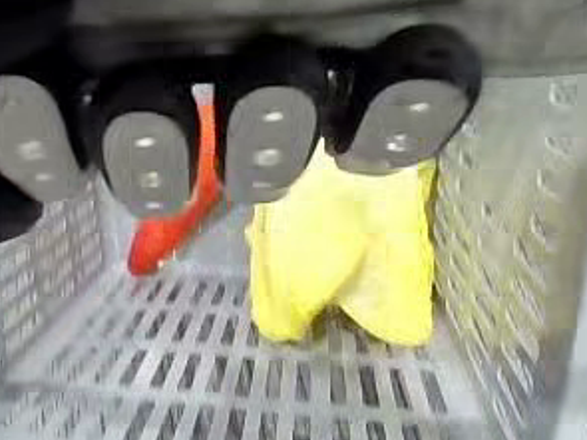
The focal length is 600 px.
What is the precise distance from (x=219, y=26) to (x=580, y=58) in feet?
0.15

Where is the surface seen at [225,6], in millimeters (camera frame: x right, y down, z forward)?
(-8, -26, 75)

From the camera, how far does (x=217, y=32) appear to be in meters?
0.08

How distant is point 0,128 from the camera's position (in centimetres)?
7.6

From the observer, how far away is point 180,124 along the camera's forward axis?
0.255 ft

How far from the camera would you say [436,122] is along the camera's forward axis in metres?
0.09

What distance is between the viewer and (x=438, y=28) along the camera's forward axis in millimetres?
81

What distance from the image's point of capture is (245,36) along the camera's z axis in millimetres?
79

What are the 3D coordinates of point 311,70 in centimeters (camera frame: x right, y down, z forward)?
(0.2, -1.9, 7.8)

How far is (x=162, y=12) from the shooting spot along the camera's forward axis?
74 millimetres

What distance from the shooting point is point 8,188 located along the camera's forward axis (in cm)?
8.9

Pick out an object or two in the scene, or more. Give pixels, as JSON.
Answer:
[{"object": "yellow vegetable", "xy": [343, 259]}]
